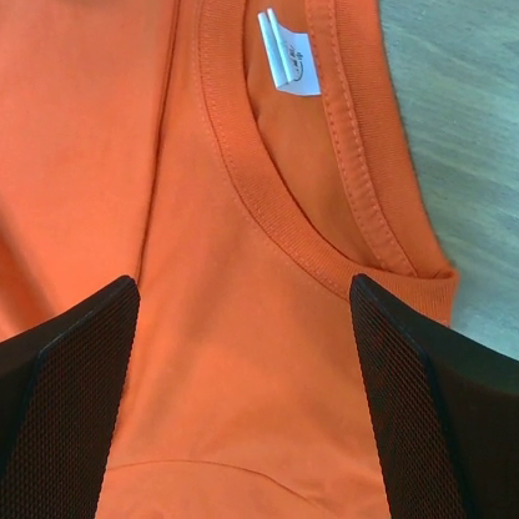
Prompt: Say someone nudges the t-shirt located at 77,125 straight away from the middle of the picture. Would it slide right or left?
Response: left

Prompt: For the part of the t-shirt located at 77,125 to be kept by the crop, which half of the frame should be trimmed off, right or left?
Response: right

